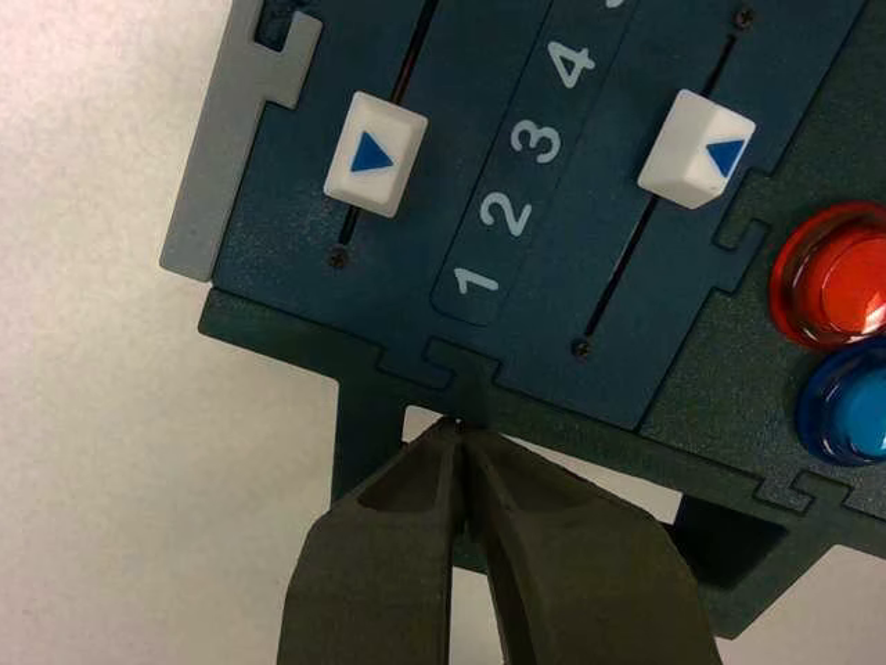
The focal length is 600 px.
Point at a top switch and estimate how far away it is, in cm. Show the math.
Pixel: (703, 137)
Edge pixels: (673, 201), (719, 106)
Size in the image = √((719 - 673)² + (201 - 106)²) = 106 px
Physical size ≈ 1.8 cm
Depth = focal length · physical size / size in the image = 600 · 1.8 / 106 = 10.2 cm
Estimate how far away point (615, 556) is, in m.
0.078
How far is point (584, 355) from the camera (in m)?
0.130
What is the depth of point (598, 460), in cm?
14.0
